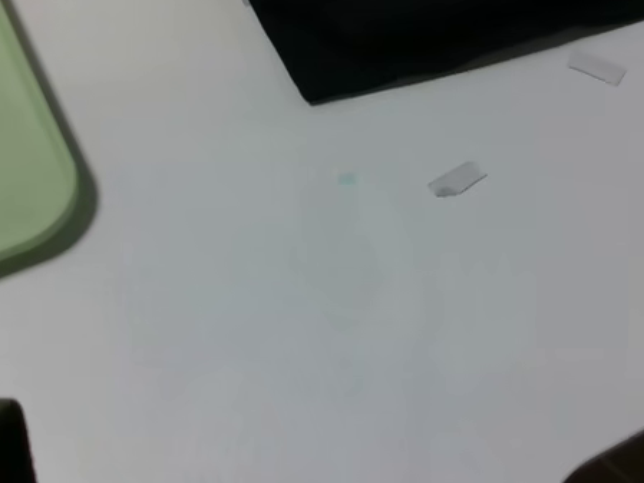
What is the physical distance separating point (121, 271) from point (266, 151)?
0.091 meters

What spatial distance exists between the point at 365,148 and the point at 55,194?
14.6cm

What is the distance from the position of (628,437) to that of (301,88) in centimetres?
22.6

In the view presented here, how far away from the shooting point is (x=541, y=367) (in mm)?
378

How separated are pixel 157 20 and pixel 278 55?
2.61 inches

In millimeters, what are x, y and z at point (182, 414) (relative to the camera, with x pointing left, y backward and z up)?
(57, -359, -71)

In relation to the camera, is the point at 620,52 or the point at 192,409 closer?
the point at 192,409

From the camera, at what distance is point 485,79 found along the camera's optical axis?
1.483ft

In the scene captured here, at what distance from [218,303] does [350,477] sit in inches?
3.72

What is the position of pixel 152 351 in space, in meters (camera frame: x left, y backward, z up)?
(0.071, -0.371, -0.047)

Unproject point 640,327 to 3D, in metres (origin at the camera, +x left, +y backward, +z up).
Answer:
(-0.144, -0.391, -0.039)

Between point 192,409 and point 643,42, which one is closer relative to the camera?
point 192,409

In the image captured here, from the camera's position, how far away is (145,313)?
38.0cm

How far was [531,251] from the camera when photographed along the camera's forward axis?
0.405 meters

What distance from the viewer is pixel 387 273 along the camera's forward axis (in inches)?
15.56

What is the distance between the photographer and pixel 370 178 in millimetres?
419

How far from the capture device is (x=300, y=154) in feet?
1.389

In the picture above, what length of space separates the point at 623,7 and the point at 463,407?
25.0 cm

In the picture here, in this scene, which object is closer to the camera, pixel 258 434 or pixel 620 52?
pixel 258 434

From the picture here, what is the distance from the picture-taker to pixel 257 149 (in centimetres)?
42.3

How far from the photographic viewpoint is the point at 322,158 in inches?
16.66
